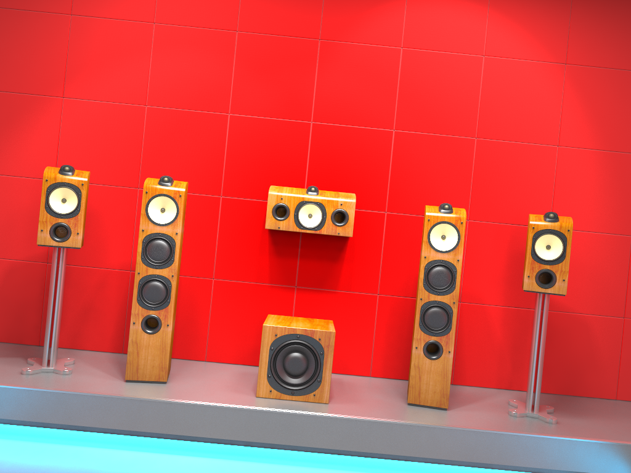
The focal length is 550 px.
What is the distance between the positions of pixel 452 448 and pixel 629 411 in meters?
1.29

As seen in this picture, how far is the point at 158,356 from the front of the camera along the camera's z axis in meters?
2.75

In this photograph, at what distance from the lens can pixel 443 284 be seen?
277cm

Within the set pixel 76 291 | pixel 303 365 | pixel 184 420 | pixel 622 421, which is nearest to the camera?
pixel 184 420

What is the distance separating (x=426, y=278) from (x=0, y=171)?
8.45 ft

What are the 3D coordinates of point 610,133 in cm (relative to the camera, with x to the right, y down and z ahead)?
(179, -62, 331)

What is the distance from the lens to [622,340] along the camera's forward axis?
331cm

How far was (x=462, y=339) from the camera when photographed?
331 cm

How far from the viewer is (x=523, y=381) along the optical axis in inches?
130

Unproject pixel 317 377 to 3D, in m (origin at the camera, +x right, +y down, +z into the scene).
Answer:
(0.01, 0.69, 2.68)

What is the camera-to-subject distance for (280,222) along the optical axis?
3065 millimetres

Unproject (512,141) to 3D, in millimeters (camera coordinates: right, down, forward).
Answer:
(1192, -576, 3309)

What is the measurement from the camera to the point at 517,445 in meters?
2.52

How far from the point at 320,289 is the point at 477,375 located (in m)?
1.09

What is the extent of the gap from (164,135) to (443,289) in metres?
1.86

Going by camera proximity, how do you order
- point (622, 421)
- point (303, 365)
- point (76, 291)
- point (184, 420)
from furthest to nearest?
point (76, 291) → point (622, 421) → point (303, 365) → point (184, 420)

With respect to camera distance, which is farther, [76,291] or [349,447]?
[76,291]

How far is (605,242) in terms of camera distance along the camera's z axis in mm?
3314

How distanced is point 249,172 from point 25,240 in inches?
55.2

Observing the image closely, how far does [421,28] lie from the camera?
10.8ft

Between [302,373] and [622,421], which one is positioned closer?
[302,373]

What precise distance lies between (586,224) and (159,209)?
249 centimetres

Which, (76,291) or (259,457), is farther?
(76,291)
